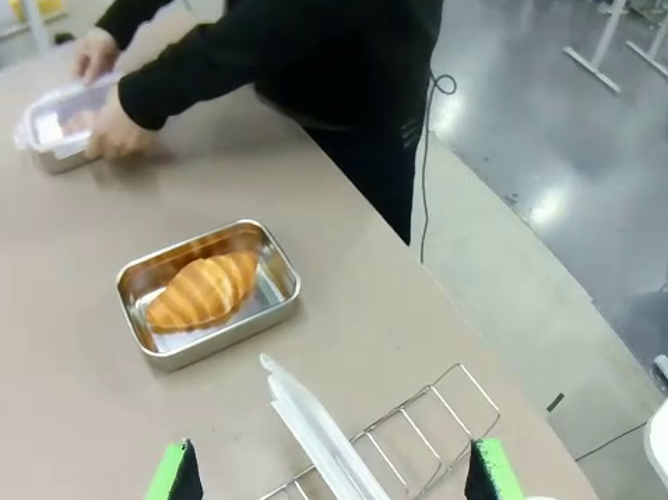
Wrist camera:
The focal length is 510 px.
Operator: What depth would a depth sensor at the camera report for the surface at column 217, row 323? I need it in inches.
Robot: 21.9
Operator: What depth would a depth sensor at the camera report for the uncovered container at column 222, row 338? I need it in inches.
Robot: 20.3
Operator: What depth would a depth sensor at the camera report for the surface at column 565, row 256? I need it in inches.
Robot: 74.4
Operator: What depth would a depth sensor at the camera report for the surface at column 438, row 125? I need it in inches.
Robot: 90.4
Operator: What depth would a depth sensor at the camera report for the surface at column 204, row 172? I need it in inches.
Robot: 27.6
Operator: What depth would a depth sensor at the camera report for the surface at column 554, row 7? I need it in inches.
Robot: 138.3
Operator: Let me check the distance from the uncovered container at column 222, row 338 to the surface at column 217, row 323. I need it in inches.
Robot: 1.8
